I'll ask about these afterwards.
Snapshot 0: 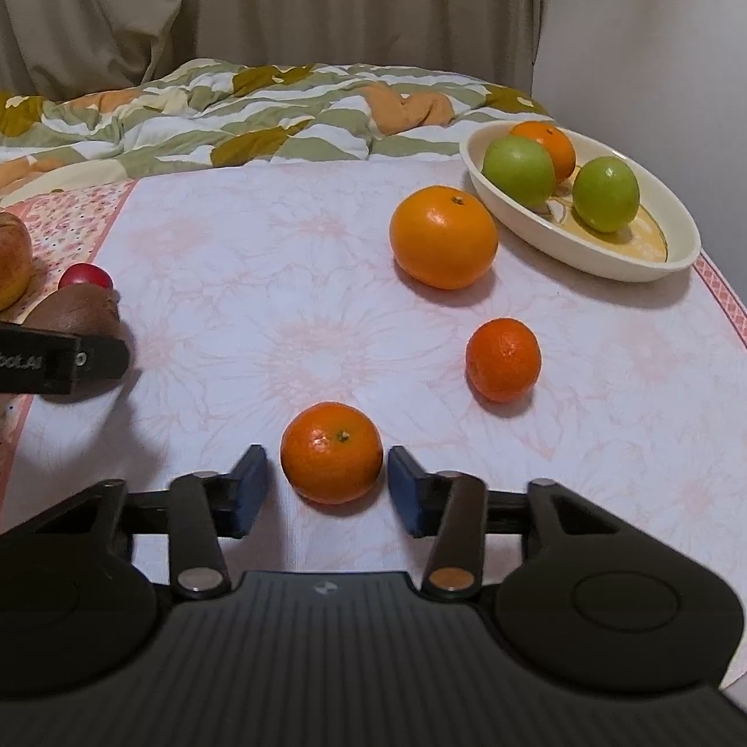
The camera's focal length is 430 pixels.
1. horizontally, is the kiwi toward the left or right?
left
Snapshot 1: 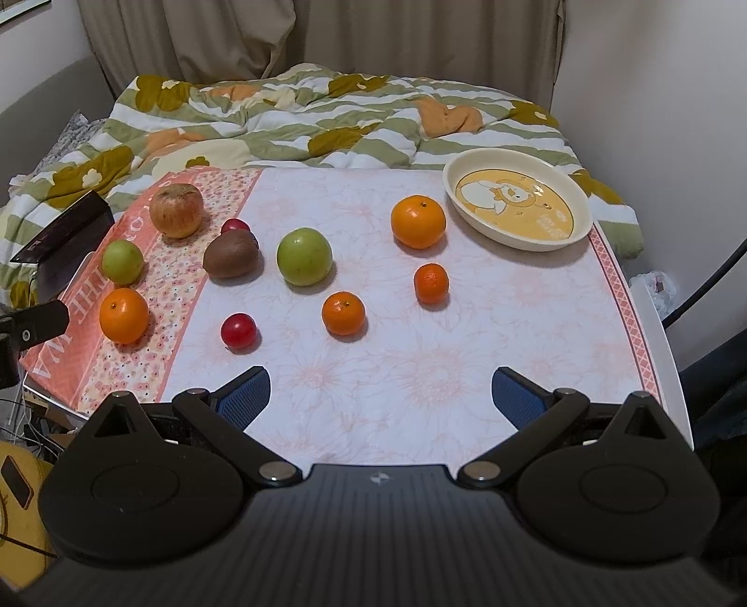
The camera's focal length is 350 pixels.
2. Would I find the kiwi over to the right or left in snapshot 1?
left
